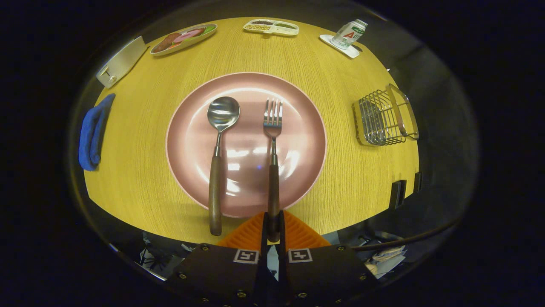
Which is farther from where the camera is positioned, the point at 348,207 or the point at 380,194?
the point at 380,194

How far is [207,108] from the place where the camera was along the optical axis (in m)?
0.157

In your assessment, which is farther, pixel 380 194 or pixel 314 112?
pixel 380 194

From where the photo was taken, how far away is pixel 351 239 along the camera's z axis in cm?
106.1

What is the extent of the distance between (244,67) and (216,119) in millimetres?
136

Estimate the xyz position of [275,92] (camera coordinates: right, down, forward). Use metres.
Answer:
(-0.001, -0.103, 0.178)

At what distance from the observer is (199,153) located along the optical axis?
153 mm

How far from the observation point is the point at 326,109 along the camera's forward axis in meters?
0.217

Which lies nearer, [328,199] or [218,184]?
[218,184]

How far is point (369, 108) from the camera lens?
7.73 inches

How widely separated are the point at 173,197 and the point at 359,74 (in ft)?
1.694

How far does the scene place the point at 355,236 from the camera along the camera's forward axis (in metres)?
1.072

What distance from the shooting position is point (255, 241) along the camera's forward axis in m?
0.080

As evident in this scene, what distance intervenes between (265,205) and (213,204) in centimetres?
6.6

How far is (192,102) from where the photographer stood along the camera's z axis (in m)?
0.141

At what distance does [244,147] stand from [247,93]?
0.089 meters

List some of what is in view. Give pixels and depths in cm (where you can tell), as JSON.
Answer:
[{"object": "fork", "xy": [273, 145], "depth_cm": 16.9}, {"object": "bench", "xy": [140, 178]}, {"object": "spoon", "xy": [218, 157], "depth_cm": 14.3}, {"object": "cloth", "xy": [93, 132]}, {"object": "pink plate", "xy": [306, 128], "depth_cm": 18.8}, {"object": "wire cutlery holder", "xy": [383, 120]}]

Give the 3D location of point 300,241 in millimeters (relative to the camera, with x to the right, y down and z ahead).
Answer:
(17, 71, 78)
